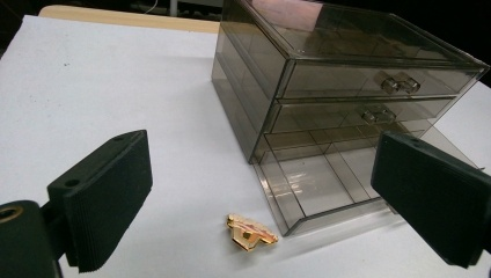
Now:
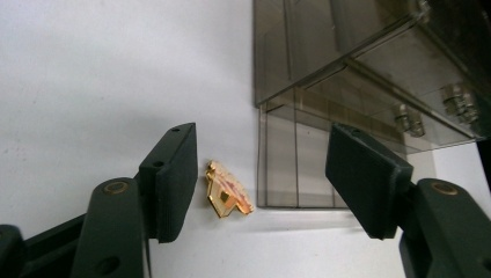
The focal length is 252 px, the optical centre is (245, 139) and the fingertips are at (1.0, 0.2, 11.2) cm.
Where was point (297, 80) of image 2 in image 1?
[261, 131]
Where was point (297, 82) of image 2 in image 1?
[261, 132]
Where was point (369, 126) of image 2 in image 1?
[363, 134]
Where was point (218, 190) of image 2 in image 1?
[239, 232]
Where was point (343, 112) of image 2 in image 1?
[327, 134]
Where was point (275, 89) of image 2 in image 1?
[253, 145]
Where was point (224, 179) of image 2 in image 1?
[243, 223]
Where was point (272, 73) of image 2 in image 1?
[248, 135]
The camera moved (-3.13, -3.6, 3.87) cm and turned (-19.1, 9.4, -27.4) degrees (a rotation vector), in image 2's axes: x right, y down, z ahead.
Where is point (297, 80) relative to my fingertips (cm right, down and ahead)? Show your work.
In image 1: (261, 131)
Lens distortion: small
With the camera's turn undone = (261, 131) rotated by (19.1, -9.4, 27.4) degrees = (243, 45)
Parallax in x = 243 - 297 = -54 px
Pixels from centre = 243 - 245 = -2 px
Depth = (focal length · move right - pixels from centre · move ahead) / parallax = (252 · (-3.13) - (-2) · 3.87) / (-54) = (-788.76 - (-7.74)) / (-54) = -781.02 / (-54) = 14.5 cm
Right of the camera = (x - centre x) · depth / focal length = (297 - 245) · 14.5 / 252 = 3.0 cm
Down from the camera = (y - centre y) · depth / focal length = (80 - 139) · 14.5 / 252 = -3.4 cm
Offset = (right, down, depth) - fingertips = (3.0, -3.4, 14.5) - (1.0, 0.2, 11.2) = (2.0, -3.6, 3.3) cm
If I closed now, would that point be between the fingertips? no
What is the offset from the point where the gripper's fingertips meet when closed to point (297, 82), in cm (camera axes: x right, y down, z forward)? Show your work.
In image 1: (261, 132)
Lens distortion: small
With the camera's turn undone = (261, 132) rotated by (19.1, -9.4, 27.4) degrees = (243, 46)
Parallax in x = 243 - 297 = -54 px
Pixels from centre = 243 - 245 = -2 px
Depth = (focal length · move right - pixels from centre · move ahead) / parallax = (252 · (-3.13) - (-2) · 3.87) / (-54) = (-788.76 - (-7.74)) / (-54) = -781.02 / (-54) = 14.5 cm
Right of the camera = (x - centre x) · depth / focal length = (297 - 245) · 14.5 / 252 = 3.0 cm
Down from the camera = (y - centre y) · depth / focal length = (82 - 139) · 14.5 / 252 = -3.3 cm
Offset = (right, down, depth) - fingertips = (3.0, -3.3, 14.5) - (1.0, 0.2, 11.2) = (2.0, -3.5, 3.3) cm
If I closed now, would that point be between the fingertips? no
